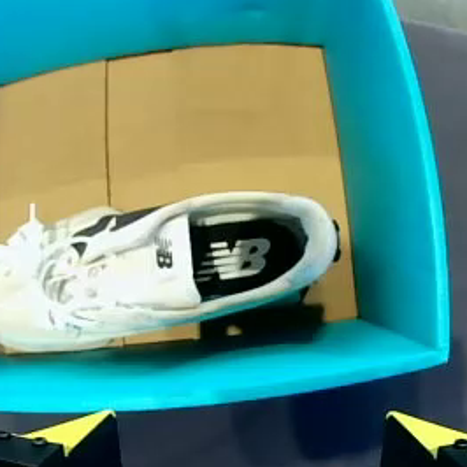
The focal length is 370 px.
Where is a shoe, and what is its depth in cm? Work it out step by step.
Pixel: (85, 281)
Opposite edges: (150, 209), (161, 328)
Span in pixels = sqrt((161 - 150)**2 + (328 - 209)**2) = 120 px
Physical span ~ 7.1 cm
Distance from the camera = focal length * physical span / span in pixels = 370 * 7.1 / 120 = 21.9 cm
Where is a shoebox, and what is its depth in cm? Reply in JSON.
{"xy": [120, 9], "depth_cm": 22.7}
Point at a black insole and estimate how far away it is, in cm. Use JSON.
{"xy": [241, 255], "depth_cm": 26.7}
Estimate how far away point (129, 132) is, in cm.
30.2
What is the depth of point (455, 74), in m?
0.331
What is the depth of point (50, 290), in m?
0.220
